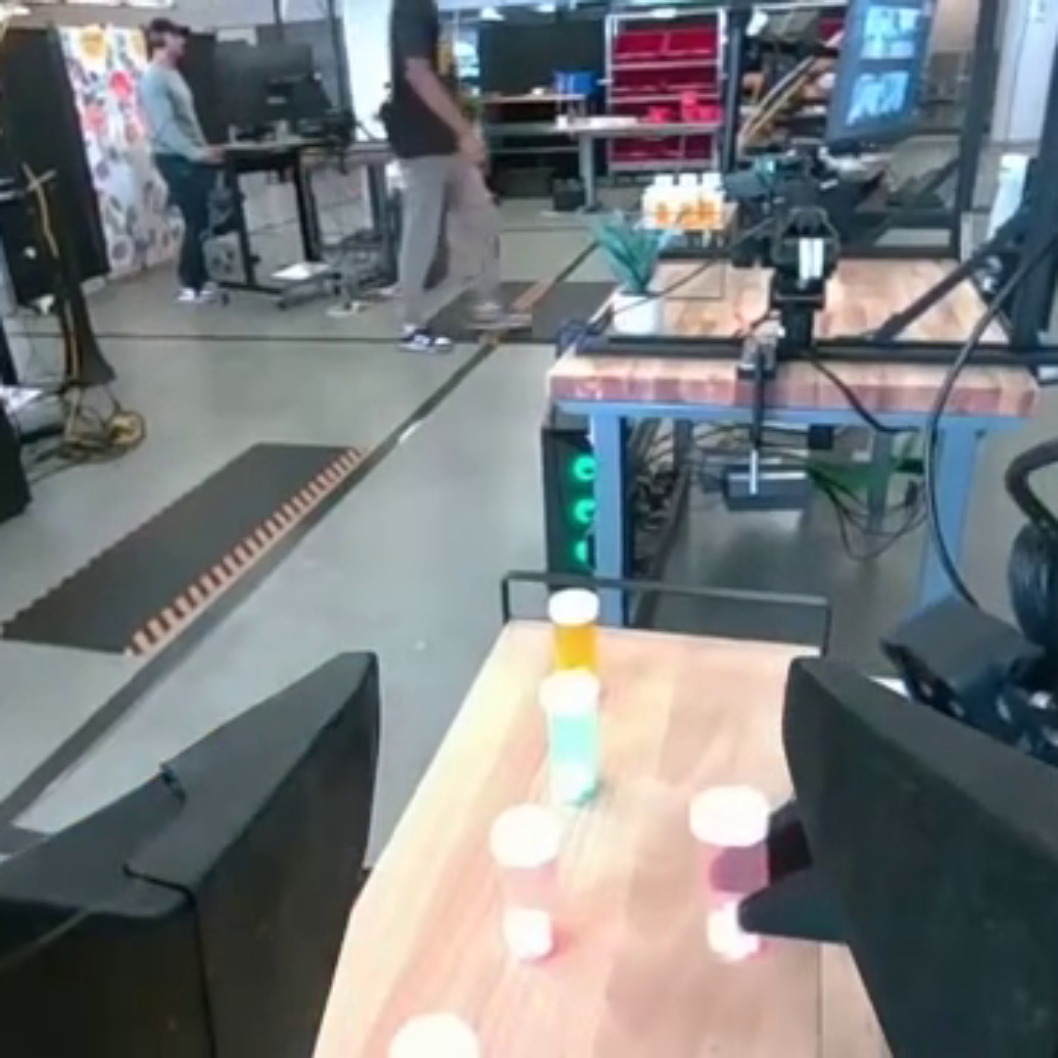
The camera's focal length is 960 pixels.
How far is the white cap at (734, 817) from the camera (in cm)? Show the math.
Real size: about 2.6 cm
Edge pixels: (692, 817), (768, 817)
Apparent size = 768 - 692 = 76 px
Distance = focal length * real size / apparent size = 960 * 2.6 / 76 = 32.8 cm
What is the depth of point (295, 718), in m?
0.085
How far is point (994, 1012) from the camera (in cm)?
7.0
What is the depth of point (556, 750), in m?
0.466
